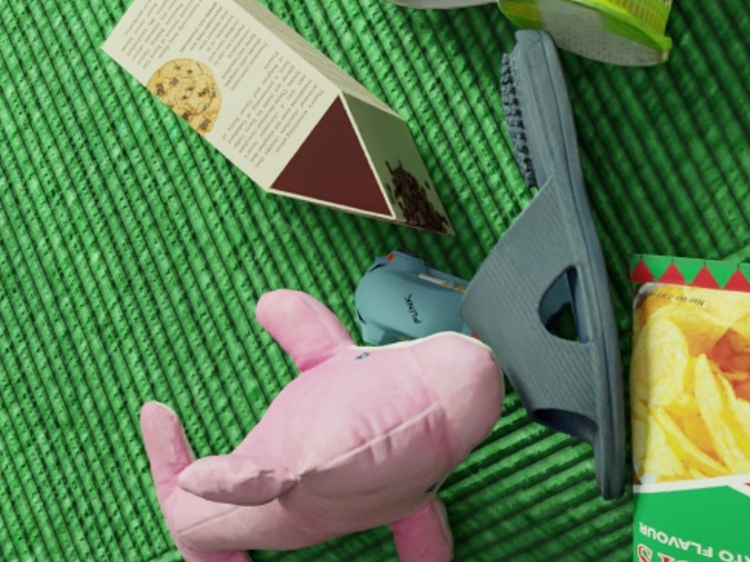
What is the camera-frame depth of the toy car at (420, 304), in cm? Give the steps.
Edges: (354, 296), (464, 296)
Actual span across the line of sight ≈ 6.4 cm
Span in the image = 464 - 354 = 110 px
Focal length ≈ 1410 px
Depth = focal length × actual span / span in the image = 1410 × 6.4 / 110 = 82.0 cm
